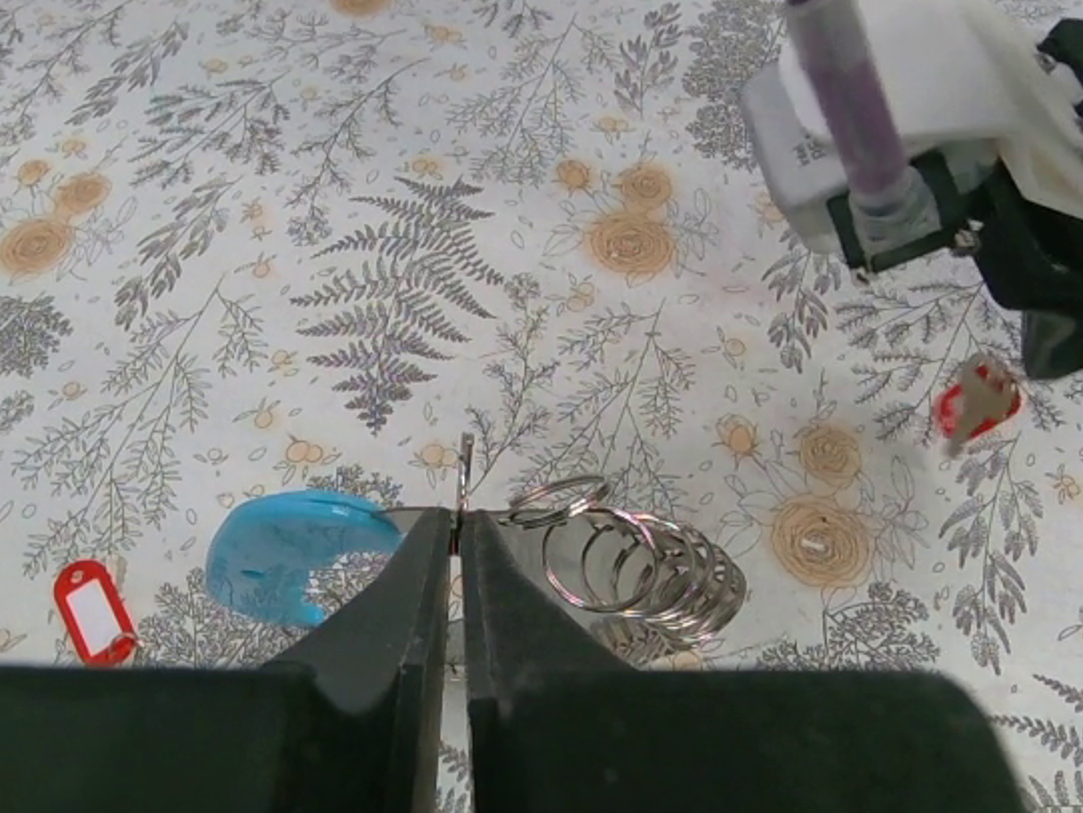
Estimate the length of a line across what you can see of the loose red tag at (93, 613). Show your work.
Actual size ≈ 2.4 cm
Edge pixels: (64, 627), (123, 601)
Size in pixels = √((123 - 64)² + (627 - 601)²) = 64 px
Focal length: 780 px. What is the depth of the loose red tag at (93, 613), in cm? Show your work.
Distance from the camera = focal length · actual size / size in pixels = 780 · 2.4 / 64 = 29.2 cm
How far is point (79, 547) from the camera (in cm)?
32.5
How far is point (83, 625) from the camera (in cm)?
30.5
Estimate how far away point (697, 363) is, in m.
0.359
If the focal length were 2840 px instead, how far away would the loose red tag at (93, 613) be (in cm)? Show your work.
Distance from the camera = focal length · actual size / size in pixels = 2840 · 2.4 / 64 = 106.5 cm
